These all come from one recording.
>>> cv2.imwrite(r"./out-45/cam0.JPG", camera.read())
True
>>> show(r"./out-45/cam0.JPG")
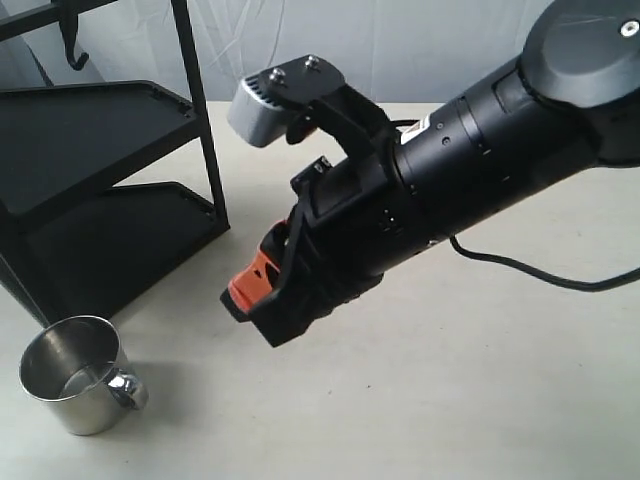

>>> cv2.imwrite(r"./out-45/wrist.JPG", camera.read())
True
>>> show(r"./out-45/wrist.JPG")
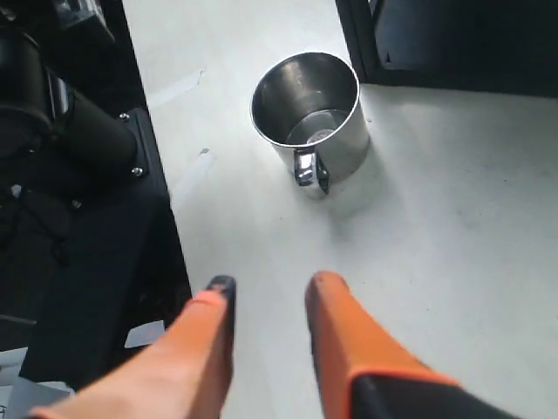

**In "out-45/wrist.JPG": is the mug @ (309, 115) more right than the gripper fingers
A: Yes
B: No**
A

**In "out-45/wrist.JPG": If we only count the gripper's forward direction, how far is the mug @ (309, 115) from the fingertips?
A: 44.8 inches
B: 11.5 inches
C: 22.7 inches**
B

